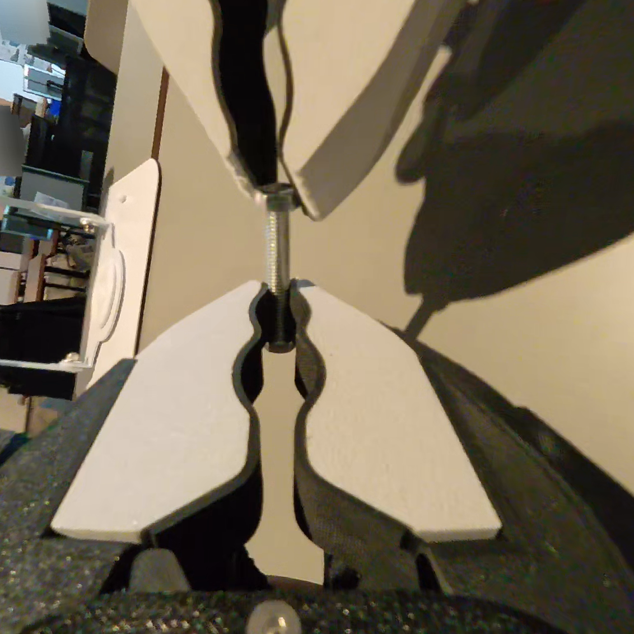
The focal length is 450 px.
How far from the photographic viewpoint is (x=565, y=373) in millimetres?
112

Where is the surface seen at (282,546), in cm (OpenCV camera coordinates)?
(-1.5, 9.3, 17.9)

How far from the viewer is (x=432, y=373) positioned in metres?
0.096

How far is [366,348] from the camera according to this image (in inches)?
4.02

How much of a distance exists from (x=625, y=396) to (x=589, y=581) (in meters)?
0.054

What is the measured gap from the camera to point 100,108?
217.7cm

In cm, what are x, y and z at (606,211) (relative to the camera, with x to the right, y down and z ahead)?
(6.6, -2.4, 11.1)

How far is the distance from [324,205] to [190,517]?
0.070m

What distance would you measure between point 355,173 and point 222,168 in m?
0.192

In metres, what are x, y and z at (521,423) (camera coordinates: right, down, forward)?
(0.051, 0.027, 0.118)

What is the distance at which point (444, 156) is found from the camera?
0.147 metres

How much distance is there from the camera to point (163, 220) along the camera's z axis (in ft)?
1.084

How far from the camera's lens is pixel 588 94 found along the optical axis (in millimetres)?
118

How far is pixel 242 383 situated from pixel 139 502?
0.113ft

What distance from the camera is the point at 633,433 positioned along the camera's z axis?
10.1cm

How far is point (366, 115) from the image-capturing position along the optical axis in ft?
0.267
